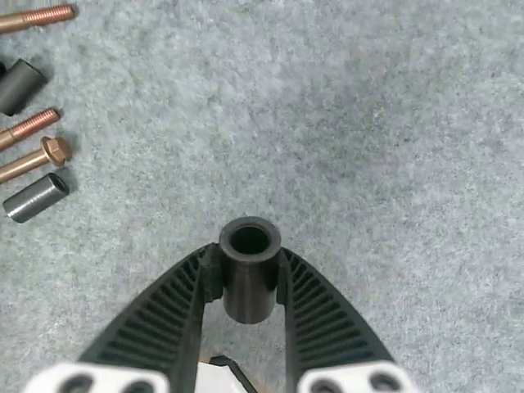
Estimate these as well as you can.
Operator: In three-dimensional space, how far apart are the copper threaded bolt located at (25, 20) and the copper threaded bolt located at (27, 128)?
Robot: distance from the copper threaded bolt located at (25, 20) to the copper threaded bolt located at (27, 128) is roughly 7.0 cm
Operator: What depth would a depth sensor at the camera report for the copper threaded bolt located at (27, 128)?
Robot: Looking through the camera, the copper threaded bolt located at (27, 128) is about 24.0 cm away.
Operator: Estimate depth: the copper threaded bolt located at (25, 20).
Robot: From the lens, the copper threaded bolt located at (25, 20) is about 23.7 cm away.
